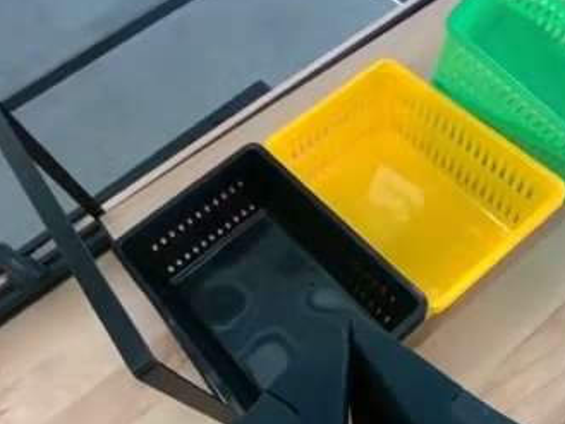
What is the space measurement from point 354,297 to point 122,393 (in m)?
0.184

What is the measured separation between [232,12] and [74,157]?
2.409 feet

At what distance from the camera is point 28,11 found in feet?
7.031

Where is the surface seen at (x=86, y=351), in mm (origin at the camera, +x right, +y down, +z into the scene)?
(-151, 107, 423)

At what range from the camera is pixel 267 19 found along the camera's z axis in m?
1.906

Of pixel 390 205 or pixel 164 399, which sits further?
pixel 390 205

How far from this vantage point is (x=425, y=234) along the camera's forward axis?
0.414 metres

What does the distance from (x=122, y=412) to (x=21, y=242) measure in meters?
1.314

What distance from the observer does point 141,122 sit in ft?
5.686

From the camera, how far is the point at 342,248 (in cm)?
35.7

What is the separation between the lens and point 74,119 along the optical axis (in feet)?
5.867

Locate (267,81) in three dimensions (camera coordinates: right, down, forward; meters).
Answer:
(-0.047, -0.399, 1.746)

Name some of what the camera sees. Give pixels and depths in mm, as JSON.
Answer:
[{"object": "black basket", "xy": [253, 270], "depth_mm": 407}]

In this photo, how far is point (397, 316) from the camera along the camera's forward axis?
0.337m

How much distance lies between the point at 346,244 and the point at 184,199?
0.107m

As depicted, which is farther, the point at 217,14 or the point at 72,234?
the point at 217,14

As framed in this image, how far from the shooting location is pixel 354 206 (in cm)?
43.1

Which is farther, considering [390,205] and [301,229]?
[390,205]
